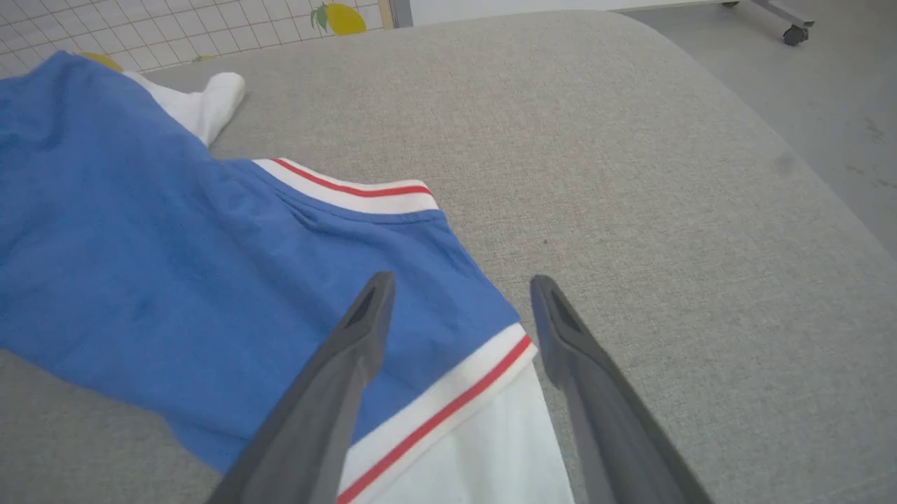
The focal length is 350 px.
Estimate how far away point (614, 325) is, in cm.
16.5
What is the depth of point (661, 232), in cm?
19.2
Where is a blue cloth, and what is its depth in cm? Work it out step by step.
Pixel: (185, 274)
Edges: (165, 417), (269, 176)
Size in pixels = sqrt((269 - 165)^2 + (417 - 176)^2) = 262 px
True size ≈ 13.0 cm
Distance = focal length * true size / size in pixels = 350 * 13.0 / 262 = 17.4 cm
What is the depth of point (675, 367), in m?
0.153
